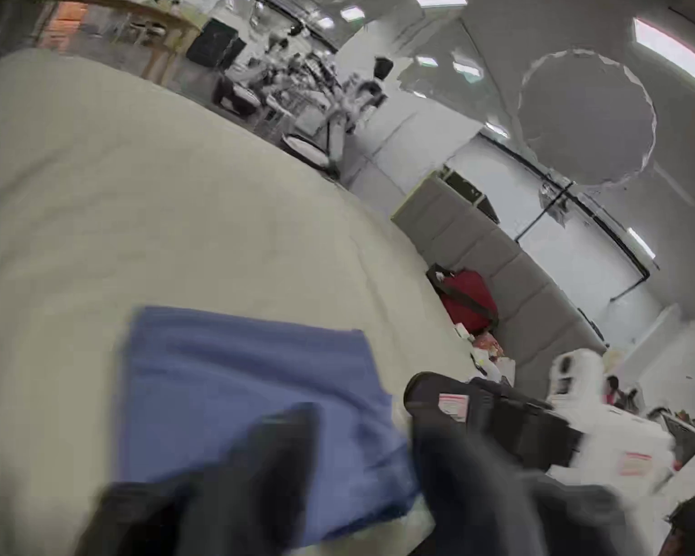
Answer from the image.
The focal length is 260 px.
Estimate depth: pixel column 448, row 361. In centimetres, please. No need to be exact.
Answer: 52
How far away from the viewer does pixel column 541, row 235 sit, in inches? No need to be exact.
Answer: 204
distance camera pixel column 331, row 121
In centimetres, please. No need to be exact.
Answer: 224
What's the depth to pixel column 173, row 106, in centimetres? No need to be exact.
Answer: 52
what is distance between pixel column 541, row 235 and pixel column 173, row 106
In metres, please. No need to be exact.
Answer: 7.10
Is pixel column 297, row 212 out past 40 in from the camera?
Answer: no
